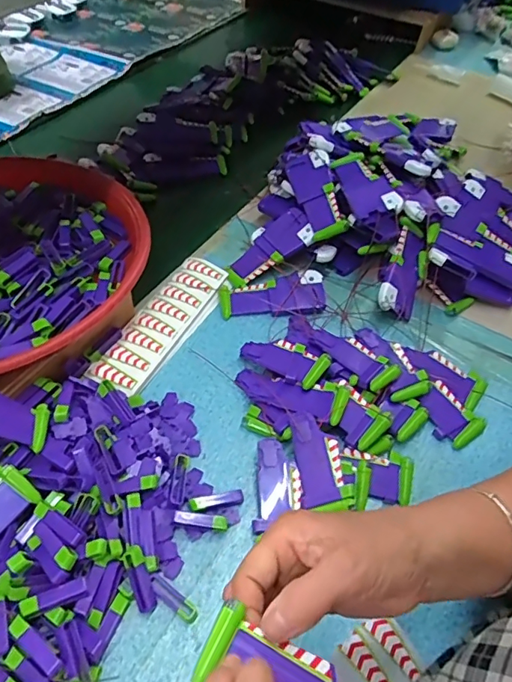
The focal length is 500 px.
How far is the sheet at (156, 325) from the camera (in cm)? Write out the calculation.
Edge pixels: (215, 264), (110, 383)
Actual size: about 17.1 cm
Size in the image = sqrt((215 - 110)^2 + (383 - 264)^2) = 159 px
Depth = focal length * actual size / size in the image = 500 * 17.1 / 159 = 53.8 cm
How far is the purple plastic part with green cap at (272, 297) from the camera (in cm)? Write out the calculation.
Edge pixels: (220, 305), (324, 289)
Actual size: about 12.0 cm
Size in the image = sqrt((324 - 220)^2 + (305 - 289)^2) = 105 px
Depth = focal length * actual size / size in the image = 500 * 12.0 / 105 = 57.1 cm
